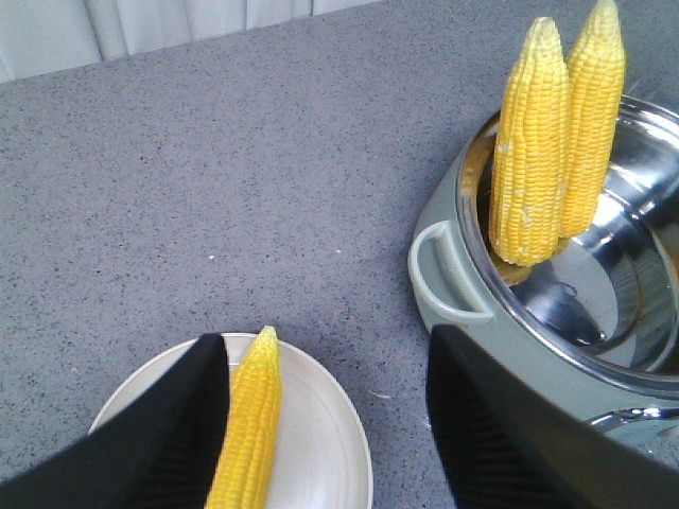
<question>Does the end effector need a leftward or rightward shift to align with the corn at pixel (246, 458)? Tell me briefly.</question>
<answer>Should be left.</answer>
<question>wrist cam says up or down from the tool axis for the white plate? Answer in a sentence.</question>
<answer>It has to go down to point at the white plate.</answer>
<question>Which direction along the image's vertical axis must the gripper shift to point at the corn at pixel (246, 458)? Tell me briefly.</question>
<answer>Should be down.</answer>
<question>What depth would a depth sensor at the camera report for the corn at pixel (246, 458)? [cm] Roughly is fine. Tell me briefly.</question>
<answer>Roughly 33 cm from the viewpoint.</answer>
